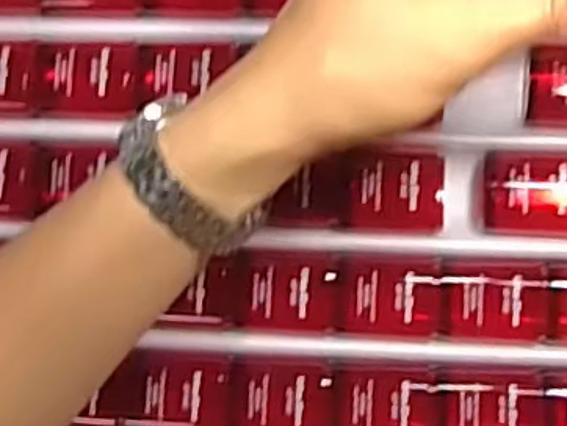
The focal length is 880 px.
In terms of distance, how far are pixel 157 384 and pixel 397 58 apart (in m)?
0.177

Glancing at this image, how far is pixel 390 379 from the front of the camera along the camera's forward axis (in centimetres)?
33.6

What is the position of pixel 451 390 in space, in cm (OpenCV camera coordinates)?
(6.4, 6.7, 33.1)

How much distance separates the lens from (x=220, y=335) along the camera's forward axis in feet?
1.139

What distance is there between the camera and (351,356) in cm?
34.5

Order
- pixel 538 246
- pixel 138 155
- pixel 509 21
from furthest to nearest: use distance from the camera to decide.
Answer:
pixel 538 246 → pixel 138 155 → pixel 509 21

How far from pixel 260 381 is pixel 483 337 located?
8.8cm

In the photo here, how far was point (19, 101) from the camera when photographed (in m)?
0.359

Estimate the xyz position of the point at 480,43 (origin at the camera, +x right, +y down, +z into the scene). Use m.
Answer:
(0.053, -0.046, 0.235)

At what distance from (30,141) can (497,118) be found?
184 mm

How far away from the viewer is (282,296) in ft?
1.123

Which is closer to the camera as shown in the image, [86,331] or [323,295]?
[86,331]

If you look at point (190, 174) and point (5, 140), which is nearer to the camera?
point (190, 174)

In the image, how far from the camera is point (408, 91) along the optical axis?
0.781ft

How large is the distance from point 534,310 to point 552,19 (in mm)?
131

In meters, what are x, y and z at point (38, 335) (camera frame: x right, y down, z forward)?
(-0.072, 0.036, 0.270)

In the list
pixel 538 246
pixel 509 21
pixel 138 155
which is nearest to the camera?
pixel 509 21

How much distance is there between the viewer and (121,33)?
1.186 ft

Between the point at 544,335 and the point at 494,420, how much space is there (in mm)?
37

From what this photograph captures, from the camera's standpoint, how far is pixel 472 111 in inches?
13.51

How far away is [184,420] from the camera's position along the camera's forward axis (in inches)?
13.82

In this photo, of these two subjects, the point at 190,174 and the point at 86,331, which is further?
the point at 86,331

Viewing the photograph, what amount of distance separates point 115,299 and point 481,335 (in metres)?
0.141
